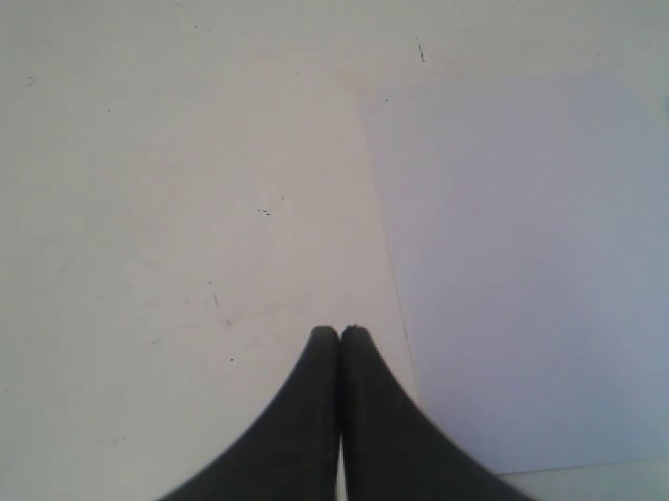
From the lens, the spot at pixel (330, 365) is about 0.095 m away.
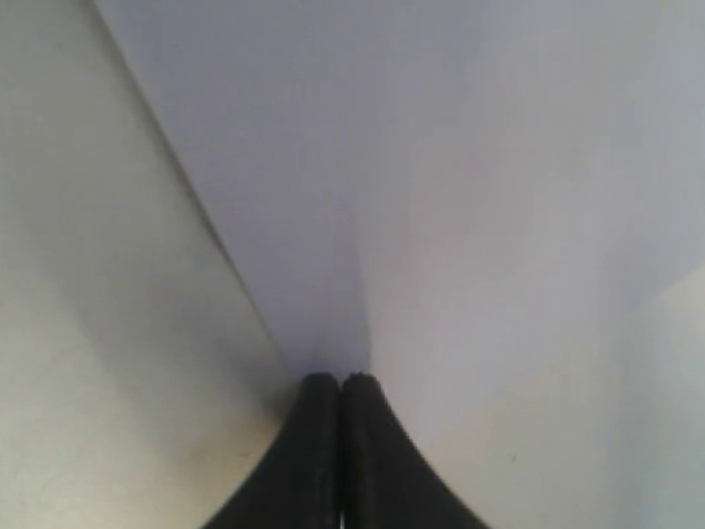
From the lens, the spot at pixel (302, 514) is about 0.074 m away.
